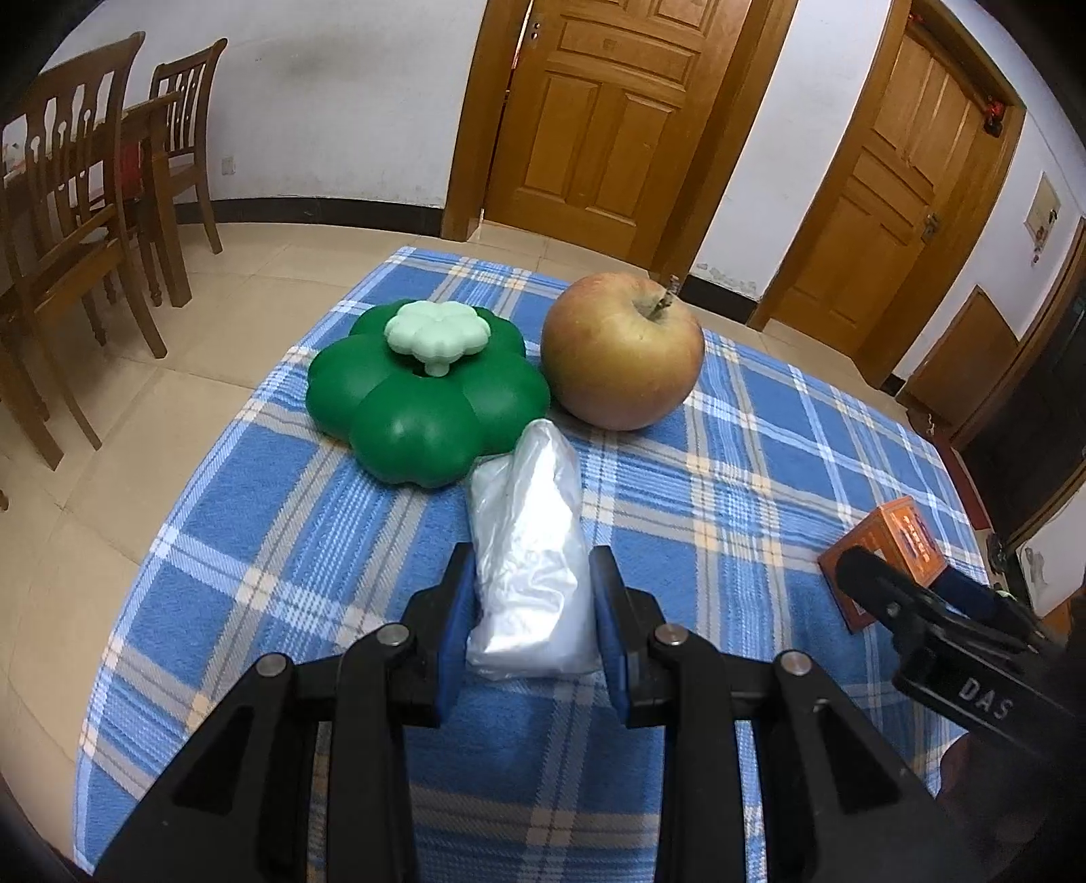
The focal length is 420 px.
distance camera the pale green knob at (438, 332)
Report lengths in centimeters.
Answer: 13.8 centimeters
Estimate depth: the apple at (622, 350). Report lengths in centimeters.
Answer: 14.4 centimeters
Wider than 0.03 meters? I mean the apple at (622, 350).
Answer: Yep
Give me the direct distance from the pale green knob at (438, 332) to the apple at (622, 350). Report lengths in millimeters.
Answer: 65 millimeters
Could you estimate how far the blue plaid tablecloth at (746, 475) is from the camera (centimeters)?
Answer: 18.5 centimeters
